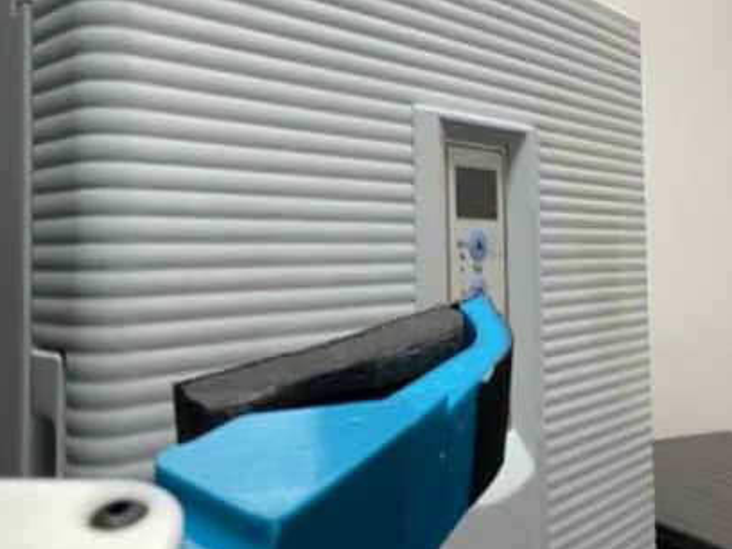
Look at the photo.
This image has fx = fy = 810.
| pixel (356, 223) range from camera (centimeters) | 26.7 |
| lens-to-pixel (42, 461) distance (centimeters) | 22.6 |
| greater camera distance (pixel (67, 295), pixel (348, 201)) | pixel (348, 201) |
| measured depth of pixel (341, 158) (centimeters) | 26.2 |
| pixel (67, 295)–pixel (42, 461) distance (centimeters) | 4.9 |
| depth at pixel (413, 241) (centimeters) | 28.5 |
